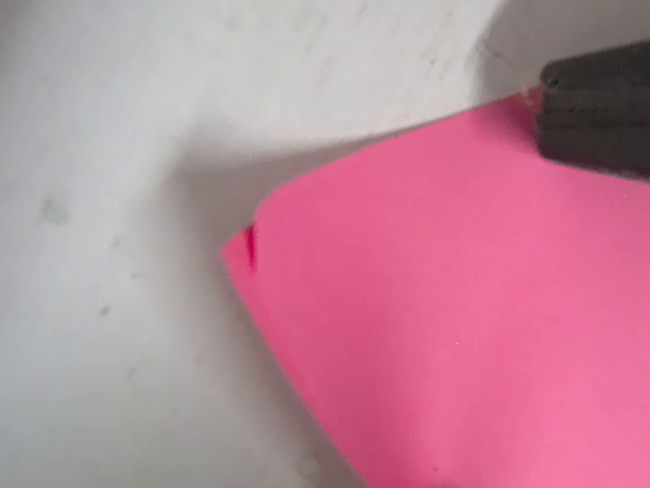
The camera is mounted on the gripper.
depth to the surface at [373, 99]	9 centimetres
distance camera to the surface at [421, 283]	9 centimetres
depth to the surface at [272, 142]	9 centimetres
